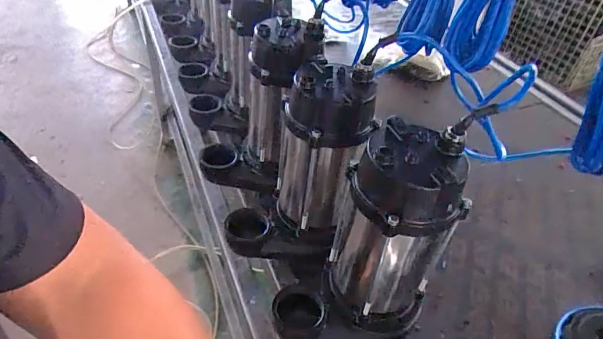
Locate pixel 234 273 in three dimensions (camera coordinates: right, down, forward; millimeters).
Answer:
(-115, 179, 717)

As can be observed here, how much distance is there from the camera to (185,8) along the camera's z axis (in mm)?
1375

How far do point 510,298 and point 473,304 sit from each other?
0.073 meters

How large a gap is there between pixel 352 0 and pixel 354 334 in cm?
70.6

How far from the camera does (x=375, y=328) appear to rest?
56.8cm

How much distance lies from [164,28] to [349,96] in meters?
1.067

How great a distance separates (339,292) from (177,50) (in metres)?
0.920

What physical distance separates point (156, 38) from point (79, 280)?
131.1cm

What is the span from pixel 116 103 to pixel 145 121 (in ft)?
1.048

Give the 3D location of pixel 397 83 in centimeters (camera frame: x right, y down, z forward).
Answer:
(30.3, -27.3, 131.7)

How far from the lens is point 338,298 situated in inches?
23.09

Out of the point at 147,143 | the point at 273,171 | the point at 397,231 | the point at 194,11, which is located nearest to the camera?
the point at 397,231

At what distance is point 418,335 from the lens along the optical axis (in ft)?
2.168

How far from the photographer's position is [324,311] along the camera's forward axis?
568mm

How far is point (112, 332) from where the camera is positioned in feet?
1.015

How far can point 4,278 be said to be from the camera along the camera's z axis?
0.873ft

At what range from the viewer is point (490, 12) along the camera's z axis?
594mm

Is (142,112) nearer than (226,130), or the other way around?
(226,130)

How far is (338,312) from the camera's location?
57.8 centimetres

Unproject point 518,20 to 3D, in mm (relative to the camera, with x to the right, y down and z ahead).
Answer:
(333, -228, 638)

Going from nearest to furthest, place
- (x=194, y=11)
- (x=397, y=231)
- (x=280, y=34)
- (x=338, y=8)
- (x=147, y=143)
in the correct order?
(x=397, y=231) → (x=280, y=34) → (x=338, y=8) → (x=194, y=11) → (x=147, y=143)

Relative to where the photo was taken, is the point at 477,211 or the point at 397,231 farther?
the point at 477,211

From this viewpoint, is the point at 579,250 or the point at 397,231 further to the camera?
the point at 579,250
